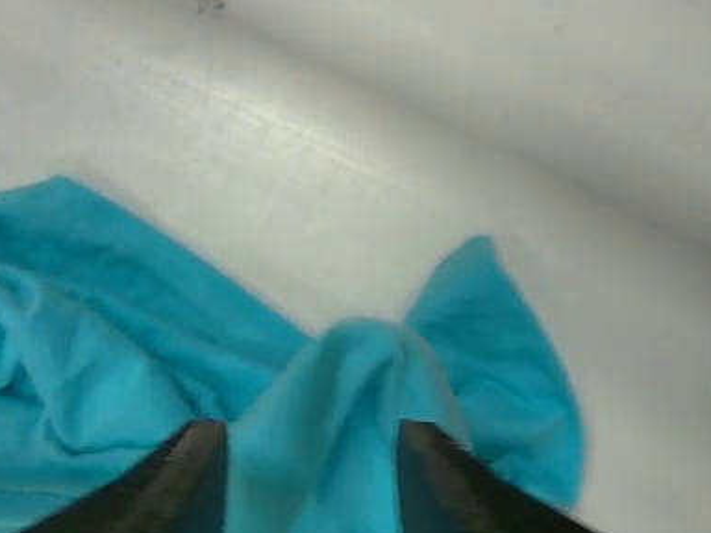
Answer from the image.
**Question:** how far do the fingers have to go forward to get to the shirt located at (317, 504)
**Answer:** 3.7 centimeters

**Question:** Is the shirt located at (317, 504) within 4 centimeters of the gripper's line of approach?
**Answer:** no

